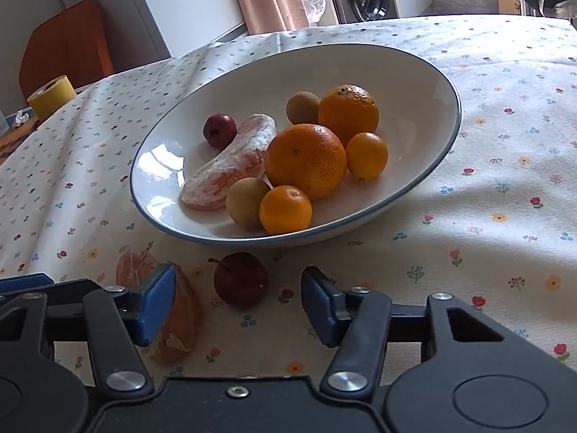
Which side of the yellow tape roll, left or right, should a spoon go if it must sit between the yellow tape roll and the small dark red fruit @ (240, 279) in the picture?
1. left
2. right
2
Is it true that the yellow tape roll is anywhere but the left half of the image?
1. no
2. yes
1
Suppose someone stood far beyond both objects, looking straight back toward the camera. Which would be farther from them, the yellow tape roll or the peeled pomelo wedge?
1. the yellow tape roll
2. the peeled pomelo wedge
2
